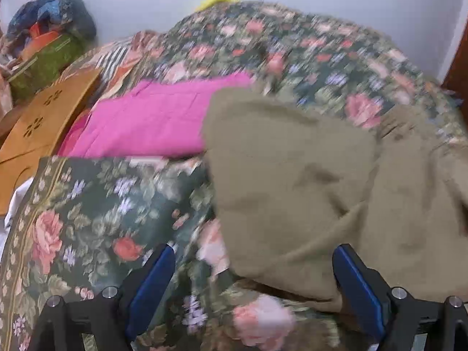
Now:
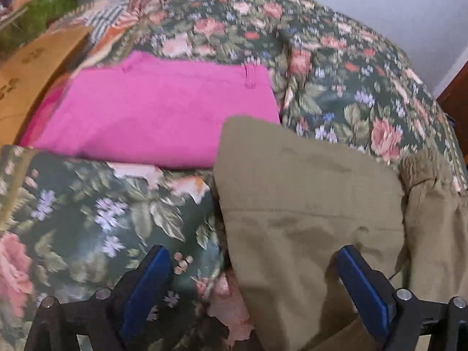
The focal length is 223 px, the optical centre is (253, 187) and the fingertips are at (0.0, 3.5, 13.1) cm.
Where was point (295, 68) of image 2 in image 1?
[269, 69]
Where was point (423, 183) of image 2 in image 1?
[391, 132]
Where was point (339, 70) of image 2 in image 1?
[311, 62]
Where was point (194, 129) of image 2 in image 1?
[189, 127]
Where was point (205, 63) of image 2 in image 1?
[199, 81]
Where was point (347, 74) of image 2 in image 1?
[319, 64]
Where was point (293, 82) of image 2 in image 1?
[269, 80]
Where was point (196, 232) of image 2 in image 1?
[189, 197]
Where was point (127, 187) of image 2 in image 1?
[139, 171]
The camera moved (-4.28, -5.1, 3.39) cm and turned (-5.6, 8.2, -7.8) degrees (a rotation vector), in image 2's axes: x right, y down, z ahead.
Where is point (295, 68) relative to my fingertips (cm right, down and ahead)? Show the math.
Match in image 1: (269, 69)
Lens distortion: large, but it mostly cancels out here
Corrected for the turn = (269, 69) rotated by (5.6, -8.2, 7.8) degrees = (255, 42)
Parallax in x = 255 - 295 = -40 px
Pixels from centre = 255 - 253 = 2 px
Depth = (focal length * move right - pixels from centre * move ahead) / parallax = (223 * (-4.28) - 2 * 3.39) / (-40) = (-954.44 - 6.78) / (-40) = -961.22 / (-40) = 24.0 cm
Right of the camera: about 5.1 cm
Down from the camera: about -14.4 cm
Offset = (right, down, depth) - fingertips = (5.1, -14.4, 24.0) - (0.0, 3.5, 13.1) = (5.1, -17.9, 10.9) cm
Between the fingers? no
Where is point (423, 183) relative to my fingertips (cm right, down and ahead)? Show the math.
Match in image 1: (391, 132)
Lens distortion: too large to triangulate
Depth by eye: about 15.2 cm
Right of the camera: about 14.7 cm
Down from the camera: about -0.4 cm
Offset = (right, down, depth) - fingertips = (14.7, -0.4, 15.2) - (0.0, 3.5, 13.1) = (14.7, -3.9, 2.1) cm
Between the fingers? no
